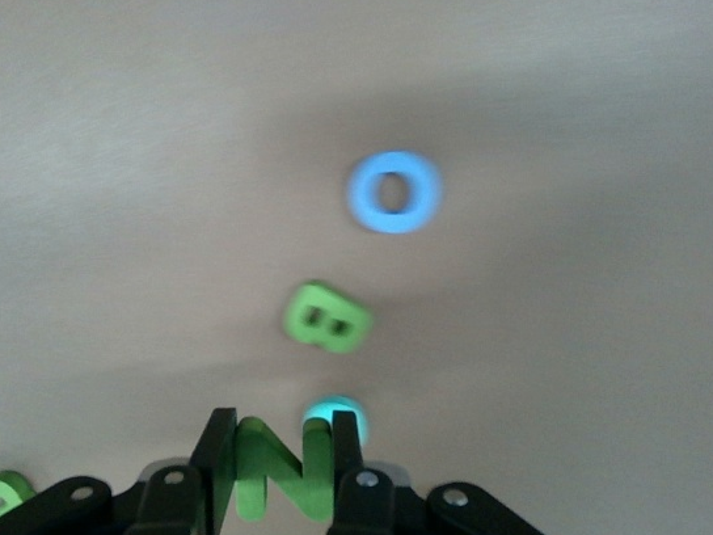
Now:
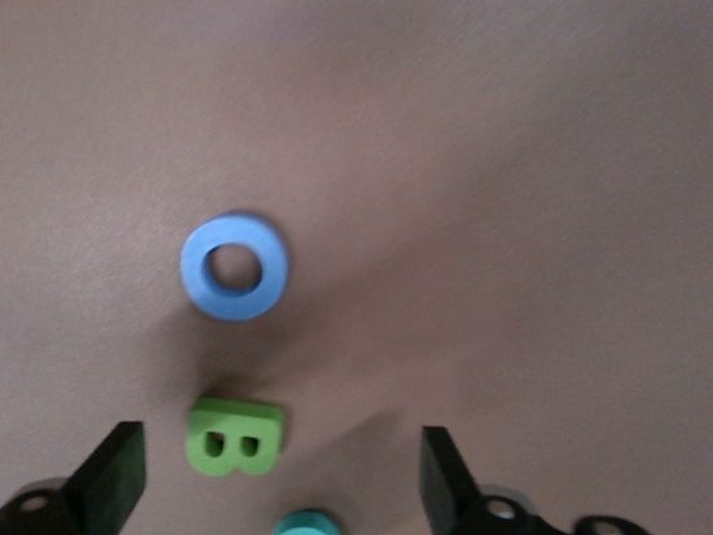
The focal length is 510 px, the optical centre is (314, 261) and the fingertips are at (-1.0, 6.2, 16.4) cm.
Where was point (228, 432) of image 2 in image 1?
[328, 311]
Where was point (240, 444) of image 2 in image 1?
[332, 324]
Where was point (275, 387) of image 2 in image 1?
[379, 293]
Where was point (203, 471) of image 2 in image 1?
[292, 335]
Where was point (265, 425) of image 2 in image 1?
[361, 316]
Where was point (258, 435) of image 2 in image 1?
[352, 322]
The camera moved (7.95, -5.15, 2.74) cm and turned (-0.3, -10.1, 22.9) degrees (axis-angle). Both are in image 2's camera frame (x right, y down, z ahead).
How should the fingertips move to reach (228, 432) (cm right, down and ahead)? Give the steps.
Same point in image 1: (328, 311)
Lens distortion: small
With the camera's turn undone = (328, 311) rotated by (0.3, 10.1, -22.9) degrees = (435, 282)
Parallax in x = 435 - 228 = 207 px
Pixels from centre = 435 - 314 = 121 px
Depth = (focal length * move right - pixels from centre * move ahead) / parallax = (510 * 7.95 - 121 * 2.74) / 207 = (4054.5 - 331.54) / 207 = 3722.96 / 207 = 18.0 cm
Right of the camera = (x - centre x) * depth / focal length = (228 - 314) * 18.0 / 510 = -3.0 cm
Down from the camera = (y - centre y) * depth / focal length = (432 - 261) * 18.0 / 510 = 6.0 cm
Offset = (right, down, depth) - fingertips = (-3.0, 6.0, 18.0) - (-1.0, 6.2, 16.4) = (-2.0, -0.2, 1.6) cm
Between the fingers? no
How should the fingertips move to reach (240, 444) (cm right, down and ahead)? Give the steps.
Same point in image 1: (332, 324)
Lens distortion: small
With the camera's turn undone = (332, 324) rotated by (0.3, 10.1, -22.9) degrees = (445, 293)
Parallax in x = 445 - 240 = 205 px
Pixels from centre = 445 - 314 = 131 px
Depth = (focal length * move right - pixels from centre * move ahead) / parallax = (510 * 7.95 - 131 * 2.74) / 205 = (4054.5 - 358.94) / 205 = 3695.56 / 205 = 18.0 cm
Right of the camera = (x - centre x) * depth / focal length = (240 - 314) * 18.0 / 510 = -2.6 cm
Down from the camera = (y - centre y) * depth / focal length = (444 - 261) * 18.0 / 510 = 6.5 cm
Offset = (right, down, depth) - fingertips = (-2.6, 6.5, 18.0) - (-1.0, 6.2, 16.4) = (-1.6, 0.3, 1.6) cm
Between the fingers? no
